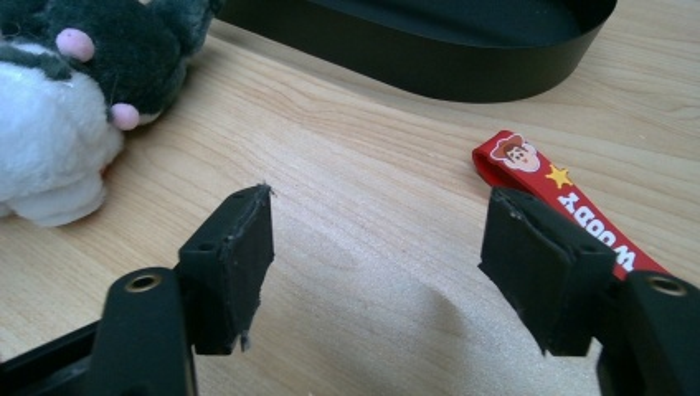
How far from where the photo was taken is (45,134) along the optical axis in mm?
105

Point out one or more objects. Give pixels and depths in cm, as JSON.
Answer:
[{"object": "strap", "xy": [548, 185], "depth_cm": 12.9}, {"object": "tray wall", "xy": [463, 66], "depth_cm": 15.8}, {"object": "plush", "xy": [78, 99], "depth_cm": 11.5}]

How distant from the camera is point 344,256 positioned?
0.13 metres

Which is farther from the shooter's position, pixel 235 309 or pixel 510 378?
pixel 510 378

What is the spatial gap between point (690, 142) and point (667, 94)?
0.112 ft

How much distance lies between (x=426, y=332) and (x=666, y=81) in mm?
193

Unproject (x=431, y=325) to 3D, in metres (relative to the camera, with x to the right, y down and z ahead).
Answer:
(0.026, 0.041, 0.113)

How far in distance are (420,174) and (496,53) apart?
61mm

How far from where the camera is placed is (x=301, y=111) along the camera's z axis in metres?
0.17

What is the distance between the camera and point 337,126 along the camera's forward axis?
0.16m

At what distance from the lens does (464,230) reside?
0.13 metres

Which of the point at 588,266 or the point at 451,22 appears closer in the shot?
the point at 588,266

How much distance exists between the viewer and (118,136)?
13.6cm

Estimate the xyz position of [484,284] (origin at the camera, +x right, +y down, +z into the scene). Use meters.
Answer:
(0.046, 0.030, 0.122)

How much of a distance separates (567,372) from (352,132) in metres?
0.12

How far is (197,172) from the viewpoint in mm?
146

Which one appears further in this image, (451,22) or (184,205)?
(451,22)

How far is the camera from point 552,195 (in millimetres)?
127
